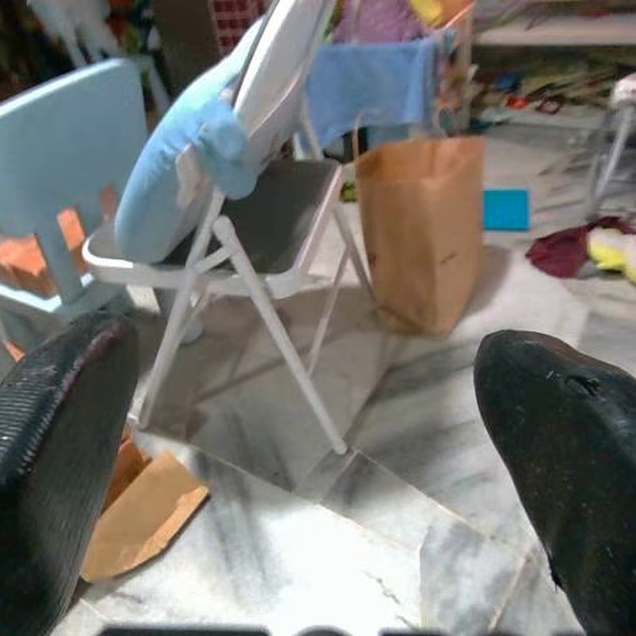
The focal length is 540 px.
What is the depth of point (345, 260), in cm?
110.4
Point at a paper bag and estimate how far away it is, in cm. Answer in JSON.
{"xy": [419, 186], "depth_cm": 96.6}
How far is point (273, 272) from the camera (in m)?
0.775
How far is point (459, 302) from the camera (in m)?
1.147
